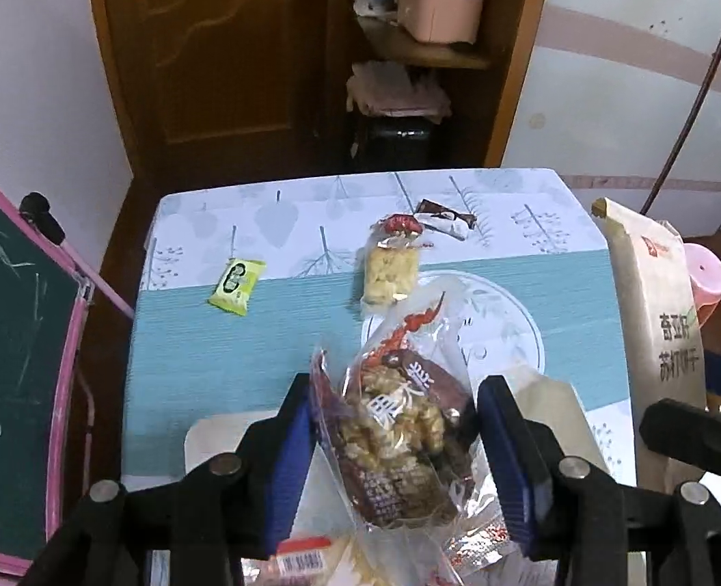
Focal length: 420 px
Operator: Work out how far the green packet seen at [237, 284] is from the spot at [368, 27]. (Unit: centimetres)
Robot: 93 cm
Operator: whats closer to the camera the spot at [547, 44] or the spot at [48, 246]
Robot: Should be the spot at [48, 246].
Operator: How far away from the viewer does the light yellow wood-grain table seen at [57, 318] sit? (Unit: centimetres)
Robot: I can't find the light yellow wood-grain table in this picture.
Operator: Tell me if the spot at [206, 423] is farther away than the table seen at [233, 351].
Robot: No
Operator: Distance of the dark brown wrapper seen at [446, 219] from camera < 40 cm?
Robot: No
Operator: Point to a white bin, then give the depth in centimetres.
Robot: This image doesn't seem to have a white bin in it.
